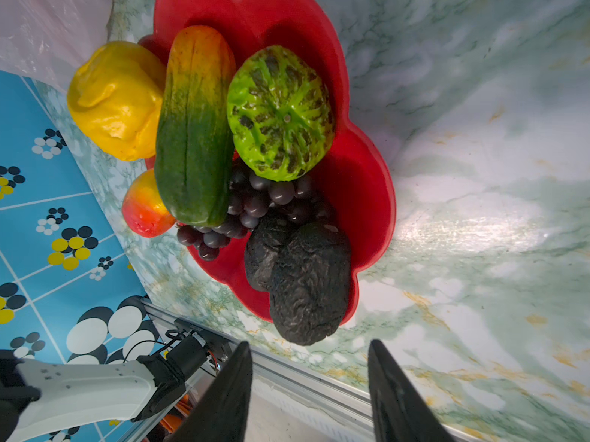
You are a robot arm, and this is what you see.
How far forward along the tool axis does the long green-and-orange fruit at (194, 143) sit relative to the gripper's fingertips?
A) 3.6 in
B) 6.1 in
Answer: A) 3.6 in
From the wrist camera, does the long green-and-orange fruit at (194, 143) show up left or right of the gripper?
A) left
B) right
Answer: A) left
